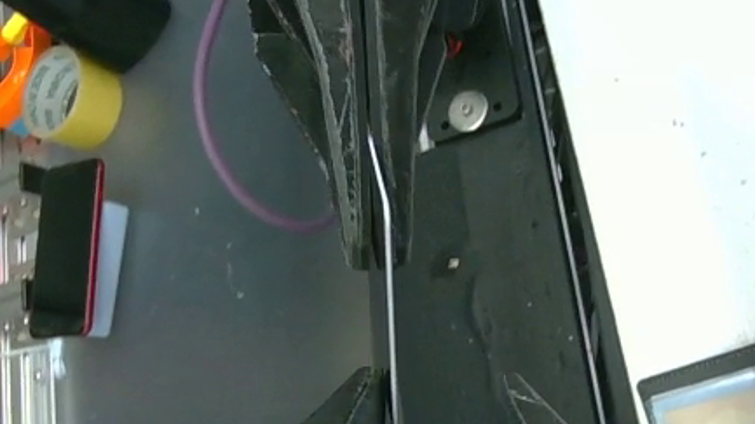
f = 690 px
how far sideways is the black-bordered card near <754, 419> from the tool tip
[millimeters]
Estimate: 169 millimeters to the right.
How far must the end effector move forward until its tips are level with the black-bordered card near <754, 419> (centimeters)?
That'd be 10.7 centimeters.
